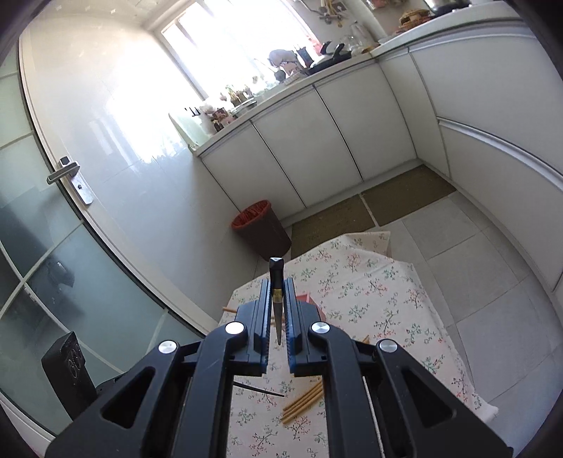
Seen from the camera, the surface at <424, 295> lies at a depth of 40 cm.
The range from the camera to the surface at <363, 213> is 113 cm.
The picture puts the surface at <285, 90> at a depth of 96 cm.
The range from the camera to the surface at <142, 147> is 82 cm.
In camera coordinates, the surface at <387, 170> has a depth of 117 cm.
